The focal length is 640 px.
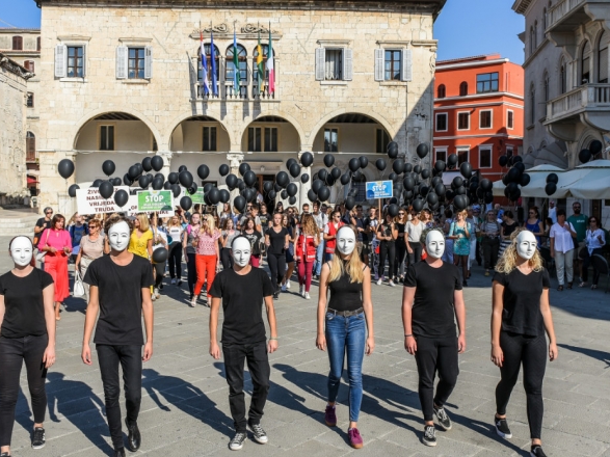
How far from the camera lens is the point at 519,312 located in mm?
4701

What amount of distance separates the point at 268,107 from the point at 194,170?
5387 mm

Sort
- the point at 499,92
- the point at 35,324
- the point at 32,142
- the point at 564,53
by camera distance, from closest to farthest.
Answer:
the point at 35,324 < the point at 564,53 < the point at 499,92 < the point at 32,142

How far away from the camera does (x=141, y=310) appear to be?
15.8 feet

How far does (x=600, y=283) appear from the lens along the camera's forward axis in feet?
47.9

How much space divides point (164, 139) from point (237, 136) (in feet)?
11.1

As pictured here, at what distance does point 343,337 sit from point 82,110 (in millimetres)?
27316

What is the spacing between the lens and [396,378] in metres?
6.64

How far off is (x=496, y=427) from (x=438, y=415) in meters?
0.45

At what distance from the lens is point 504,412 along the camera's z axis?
5.06 m

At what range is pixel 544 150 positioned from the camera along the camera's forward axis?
27818 millimetres

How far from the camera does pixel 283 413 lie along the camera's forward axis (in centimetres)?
552

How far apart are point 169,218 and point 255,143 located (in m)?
19.7

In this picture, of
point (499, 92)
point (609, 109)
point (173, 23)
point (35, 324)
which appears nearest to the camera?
point (35, 324)

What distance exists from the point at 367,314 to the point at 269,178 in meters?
28.1

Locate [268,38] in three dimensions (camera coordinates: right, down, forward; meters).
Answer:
(-1.67, -8.68, 29.48)

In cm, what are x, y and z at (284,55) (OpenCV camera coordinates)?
(-97, -800, 2980)

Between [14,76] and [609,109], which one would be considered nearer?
[609,109]

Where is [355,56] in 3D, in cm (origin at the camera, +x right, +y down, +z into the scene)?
(235, -796, 2993)

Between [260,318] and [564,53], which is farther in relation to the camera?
[564,53]

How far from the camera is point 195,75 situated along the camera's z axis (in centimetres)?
2964

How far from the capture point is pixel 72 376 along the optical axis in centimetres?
654

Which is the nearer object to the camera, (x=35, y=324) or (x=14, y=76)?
(x=35, y=324)
